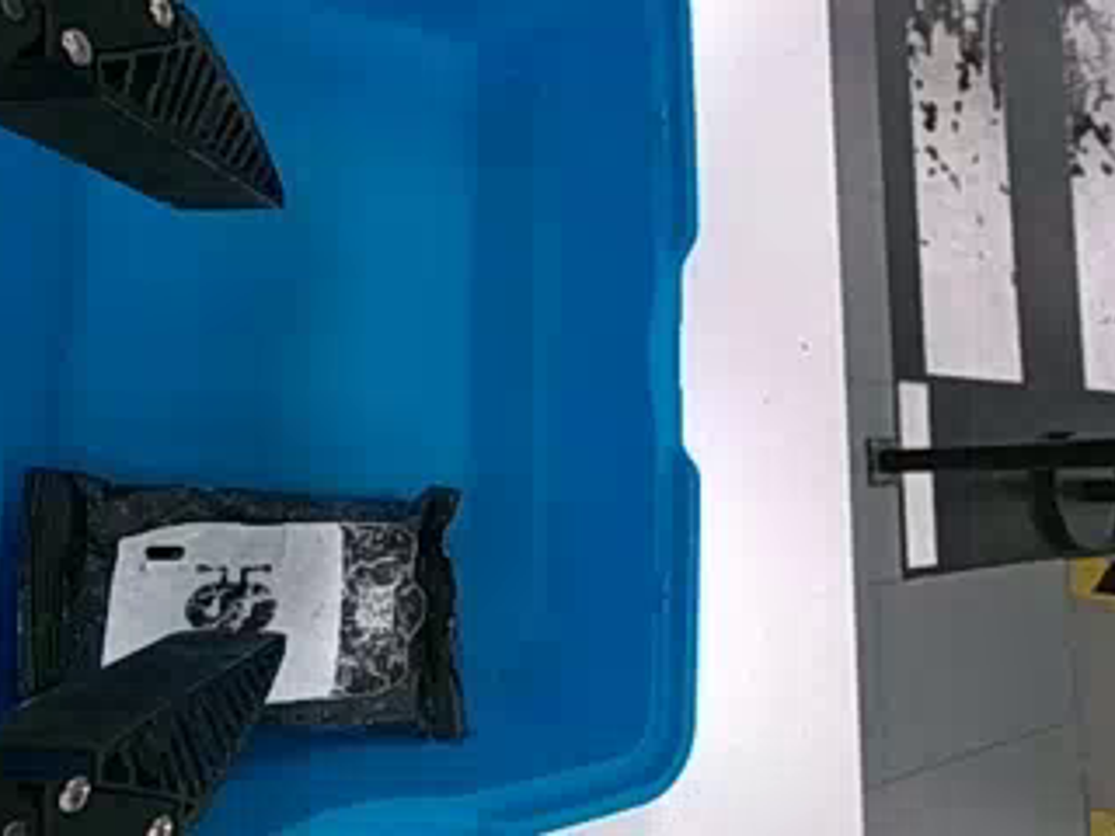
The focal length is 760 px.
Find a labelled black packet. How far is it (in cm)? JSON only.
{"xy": [155, 562], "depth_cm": 22.4}
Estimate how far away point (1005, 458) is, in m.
1.37
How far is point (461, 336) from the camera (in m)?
0.31
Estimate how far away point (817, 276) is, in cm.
43.1
